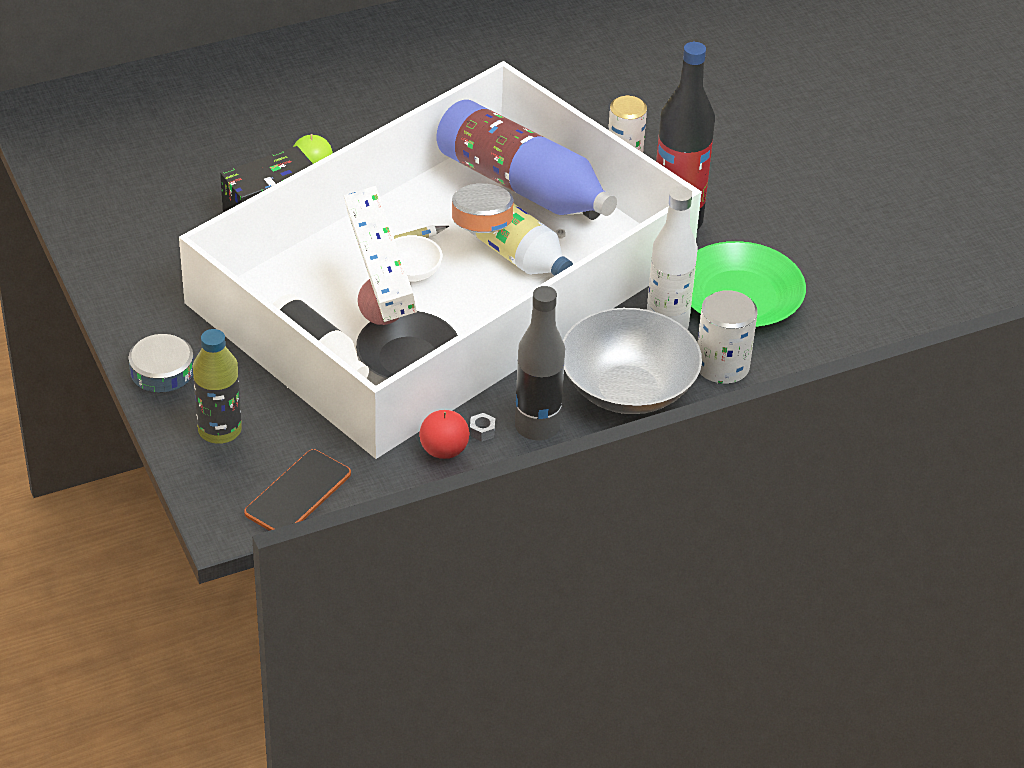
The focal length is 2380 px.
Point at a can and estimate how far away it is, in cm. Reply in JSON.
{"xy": [482, 208], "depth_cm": 326.5}
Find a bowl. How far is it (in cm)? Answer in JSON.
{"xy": [631, 359], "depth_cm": 322.0}
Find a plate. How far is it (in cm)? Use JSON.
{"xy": [401, 342], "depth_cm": 322.8}
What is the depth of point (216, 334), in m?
3.00
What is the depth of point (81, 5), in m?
3.57
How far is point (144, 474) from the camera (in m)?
4.26
